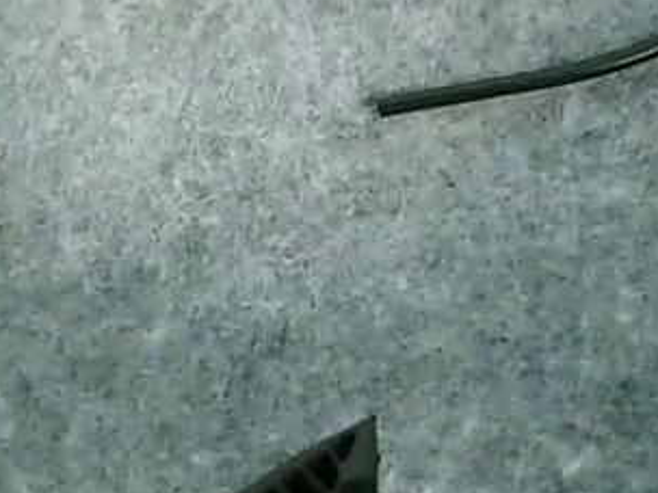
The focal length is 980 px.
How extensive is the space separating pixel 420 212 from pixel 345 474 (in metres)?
0.075

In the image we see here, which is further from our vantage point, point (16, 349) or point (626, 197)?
point (16, 349)

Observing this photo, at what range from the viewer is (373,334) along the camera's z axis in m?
0.177

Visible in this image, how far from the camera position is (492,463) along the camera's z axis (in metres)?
0.167

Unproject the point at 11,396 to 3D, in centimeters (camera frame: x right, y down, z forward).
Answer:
(-6.1, 2.9, 19.5)

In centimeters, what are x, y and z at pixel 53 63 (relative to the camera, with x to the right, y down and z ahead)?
(-5.3, -3.5, 19.9)

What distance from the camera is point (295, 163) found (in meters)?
0.185

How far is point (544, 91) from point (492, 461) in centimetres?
6.6

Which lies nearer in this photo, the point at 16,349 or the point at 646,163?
the point at 646,163

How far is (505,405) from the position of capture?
167 mm

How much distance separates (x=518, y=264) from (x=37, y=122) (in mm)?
97

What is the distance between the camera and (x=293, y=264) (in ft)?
0.599

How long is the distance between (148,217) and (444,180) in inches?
2.26

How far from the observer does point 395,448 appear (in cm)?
17.2

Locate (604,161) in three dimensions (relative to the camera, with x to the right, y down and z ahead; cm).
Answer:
(4.8, -1.5, 16.9)

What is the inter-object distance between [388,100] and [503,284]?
0.039 metres

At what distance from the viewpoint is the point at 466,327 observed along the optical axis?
0.563ft

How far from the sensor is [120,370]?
0.622 feet

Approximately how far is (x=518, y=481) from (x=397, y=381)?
0.028 meters

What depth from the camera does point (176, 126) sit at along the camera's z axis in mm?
191
